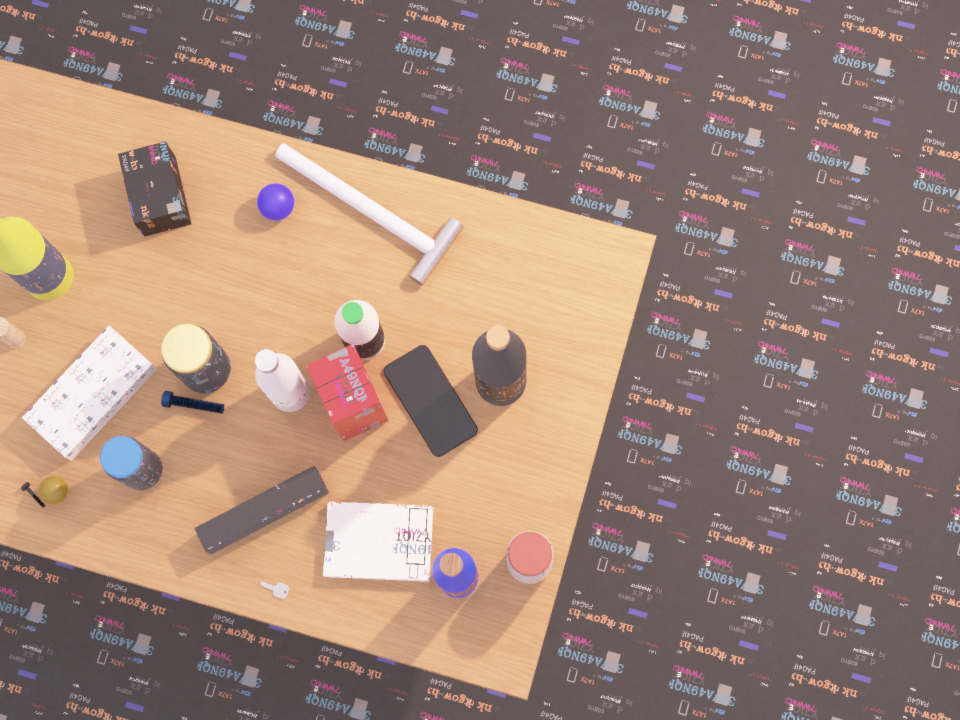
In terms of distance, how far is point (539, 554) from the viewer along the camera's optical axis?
223.9cm

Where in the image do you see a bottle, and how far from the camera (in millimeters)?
(281, 381), 2255 millimeters

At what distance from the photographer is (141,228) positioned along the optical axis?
243.7cm

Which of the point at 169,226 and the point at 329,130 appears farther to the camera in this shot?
the point at 329,130

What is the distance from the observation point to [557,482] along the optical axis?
2.382 m

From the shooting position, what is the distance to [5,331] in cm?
236.6

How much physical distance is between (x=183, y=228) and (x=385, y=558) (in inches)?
23.59

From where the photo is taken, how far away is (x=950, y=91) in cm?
313.5

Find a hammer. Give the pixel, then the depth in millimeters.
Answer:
(379, 214), 2448 millimeters

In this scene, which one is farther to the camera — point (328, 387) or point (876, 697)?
point (876, 697)

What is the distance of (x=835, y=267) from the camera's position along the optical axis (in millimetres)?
3068

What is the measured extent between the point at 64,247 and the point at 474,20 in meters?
1.073

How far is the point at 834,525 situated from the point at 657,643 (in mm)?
392

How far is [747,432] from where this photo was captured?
3.007 metres

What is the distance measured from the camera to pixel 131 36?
3.204 metres

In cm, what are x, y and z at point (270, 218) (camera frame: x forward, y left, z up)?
(244.4, 31.7, 21.4)

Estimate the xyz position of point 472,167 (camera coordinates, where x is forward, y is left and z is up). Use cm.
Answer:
(312.9, 1.5, 37.3)

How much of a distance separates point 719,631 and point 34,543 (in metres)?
1.243

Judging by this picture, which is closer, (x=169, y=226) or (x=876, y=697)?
(x=169, y=226)
